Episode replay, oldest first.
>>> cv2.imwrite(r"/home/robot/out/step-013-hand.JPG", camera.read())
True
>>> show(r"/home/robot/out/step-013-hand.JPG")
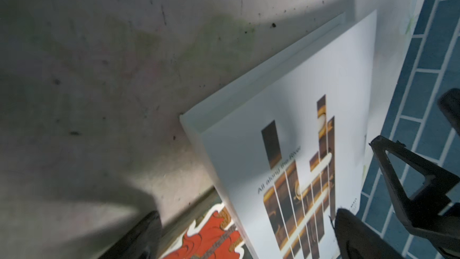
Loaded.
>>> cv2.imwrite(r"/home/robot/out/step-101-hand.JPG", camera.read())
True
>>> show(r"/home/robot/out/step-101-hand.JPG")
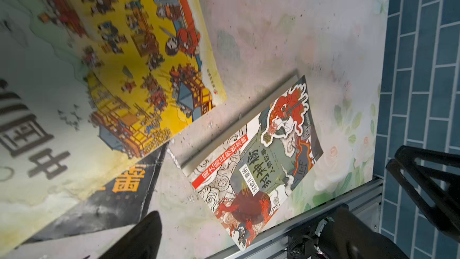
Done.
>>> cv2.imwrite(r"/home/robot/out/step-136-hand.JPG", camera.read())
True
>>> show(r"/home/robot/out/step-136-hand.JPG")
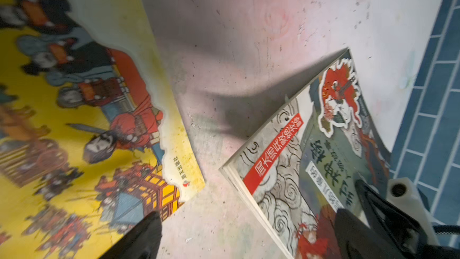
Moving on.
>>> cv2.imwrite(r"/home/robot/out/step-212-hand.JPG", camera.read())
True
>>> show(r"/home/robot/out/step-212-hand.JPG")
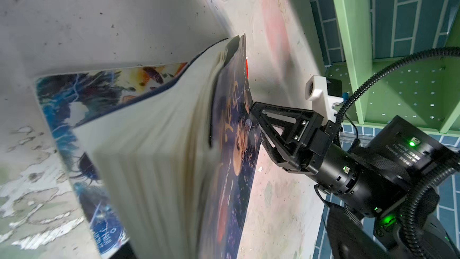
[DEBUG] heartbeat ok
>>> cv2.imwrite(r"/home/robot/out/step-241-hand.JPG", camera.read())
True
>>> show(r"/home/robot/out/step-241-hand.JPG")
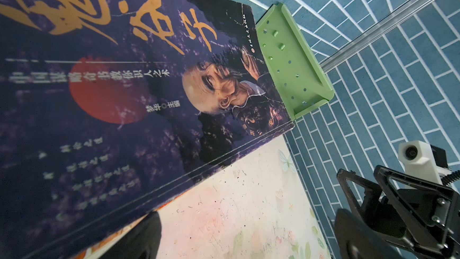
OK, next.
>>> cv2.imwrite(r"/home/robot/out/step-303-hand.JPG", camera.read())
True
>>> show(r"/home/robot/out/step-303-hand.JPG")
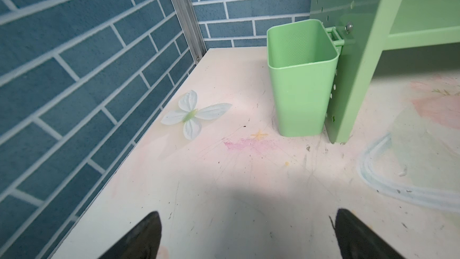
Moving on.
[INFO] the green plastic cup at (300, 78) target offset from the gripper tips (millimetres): 48 right, 39 up, 97 forward
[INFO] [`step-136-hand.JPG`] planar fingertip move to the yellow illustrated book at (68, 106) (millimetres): 91 left, 50 up
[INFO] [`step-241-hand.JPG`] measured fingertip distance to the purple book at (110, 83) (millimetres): 101
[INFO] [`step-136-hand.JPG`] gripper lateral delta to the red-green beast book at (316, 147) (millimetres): 69 right
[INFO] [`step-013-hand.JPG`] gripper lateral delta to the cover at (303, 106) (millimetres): 33 right
